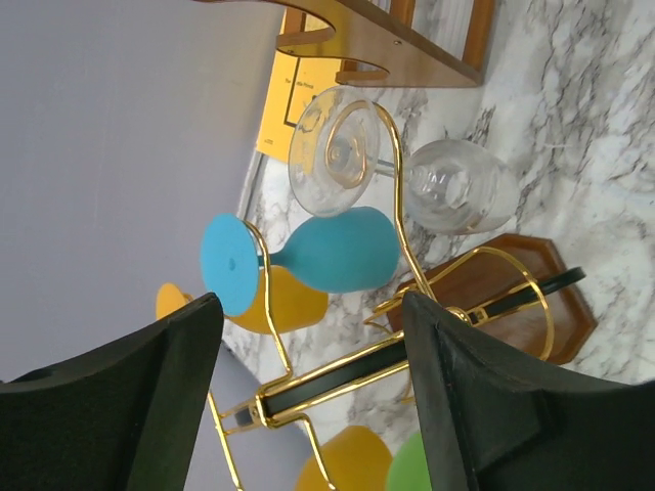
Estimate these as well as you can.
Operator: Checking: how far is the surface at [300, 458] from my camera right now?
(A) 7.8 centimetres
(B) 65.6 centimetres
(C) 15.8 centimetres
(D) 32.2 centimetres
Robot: B
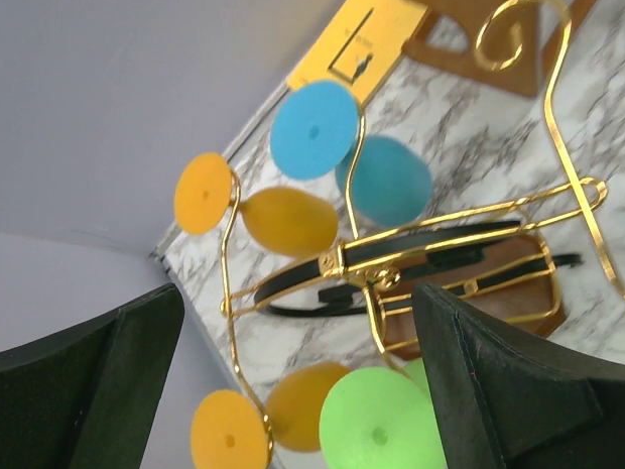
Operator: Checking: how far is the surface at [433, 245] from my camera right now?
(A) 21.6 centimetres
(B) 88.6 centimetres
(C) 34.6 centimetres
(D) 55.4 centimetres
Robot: A
